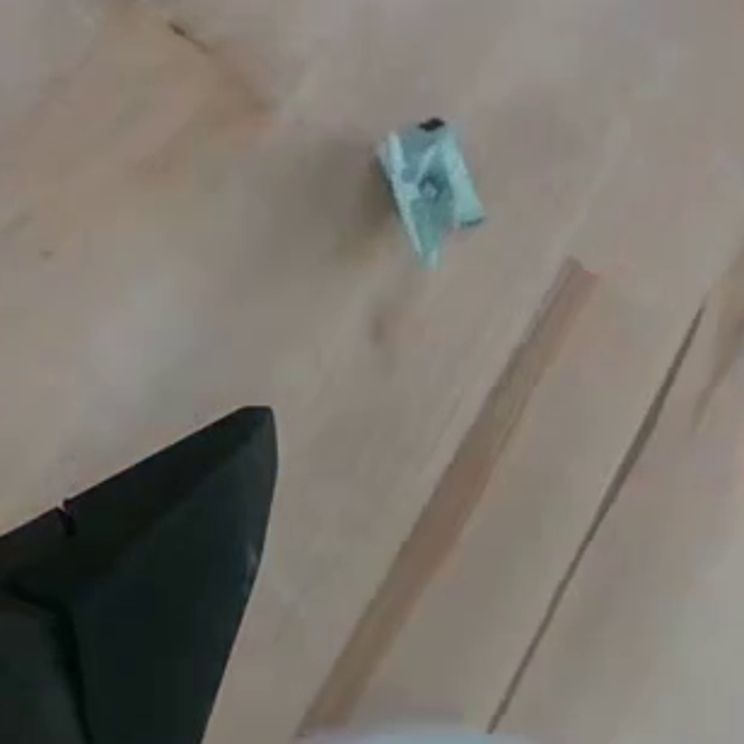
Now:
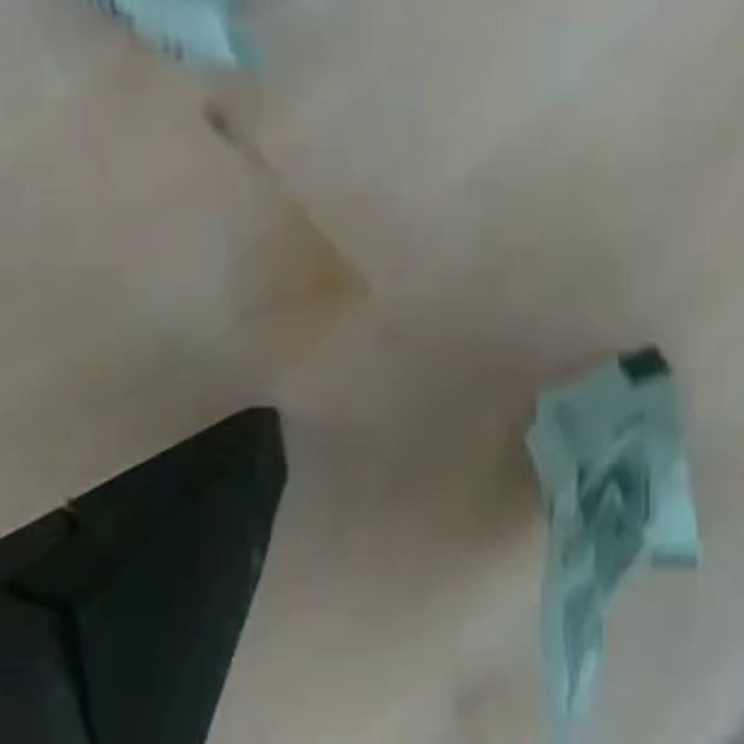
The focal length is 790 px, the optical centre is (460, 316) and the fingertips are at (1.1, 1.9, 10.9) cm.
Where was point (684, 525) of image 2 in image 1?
[472, 199]
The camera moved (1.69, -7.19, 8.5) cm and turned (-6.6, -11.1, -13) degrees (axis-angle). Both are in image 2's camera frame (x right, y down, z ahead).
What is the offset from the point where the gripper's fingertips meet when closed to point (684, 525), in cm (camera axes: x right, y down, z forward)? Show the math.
Match in image 1: (472, 199)
Lens distortion: small
Without the rotation = (472, 199) rotated by (6.6, 11.1, 13) degrees = (667, 124)
Shift in y = 124 - 525 = -401 px
Pixels from centre = 124 - 316 = -192 px
Depth = (focal length * move down - pixels from centre * move ahead) / shift = (790 * (-7.19) - (-192) * 8.5) / (-401) = (-5680.1 - (-1632)) / (-401) = -4048.1 / (-401) = 10.1 cm
Right of the camera = (x - centre x) * depth / focal length = (684 - 460) * 10.1 / 790 = 2.9 cm
Down from the camera = (y - centre y) * depth / focal length = (525 - 316) * 10.1 / 790 = 2.7 cm
From the fingertips = (right, down, depth) - fingertips = (2.9, 2.7, 10.1) - (1.1, 1.9, 10.9) = (1.8, 0.8, -0.8) cm
Between the fingers? yes
